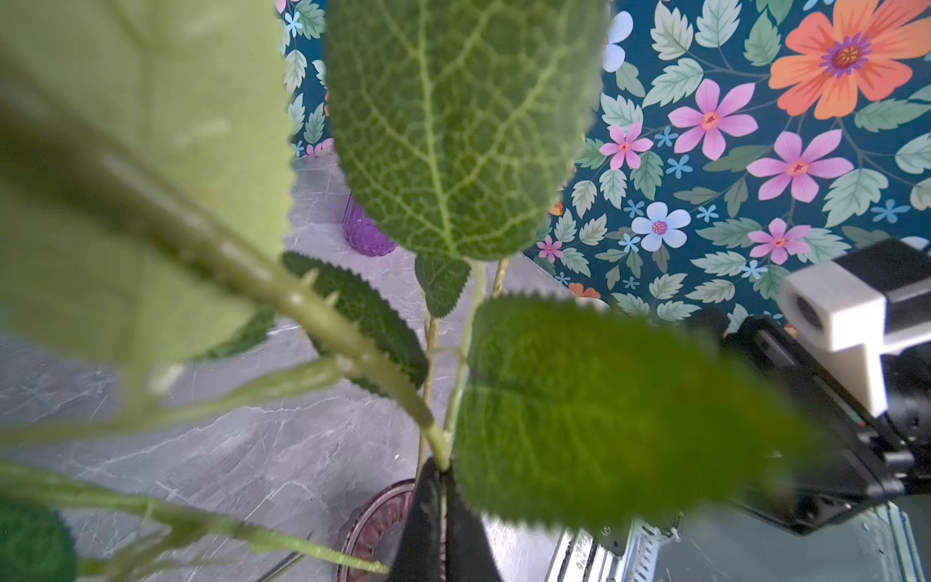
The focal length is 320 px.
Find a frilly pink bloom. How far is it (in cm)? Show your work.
Pixel: (783, 243)
Edges: (779, 218), (779, 264)
Span in pixels = 264 − 218 = 46 px
Physical span ≈ 7.2 cm
Distance from the camera = focal length × physical span / span in pixels = 320 × 7.2 / 46 = 50.1 cm
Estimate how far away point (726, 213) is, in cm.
51.8
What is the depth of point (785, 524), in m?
0.183
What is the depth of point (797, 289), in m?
0.161
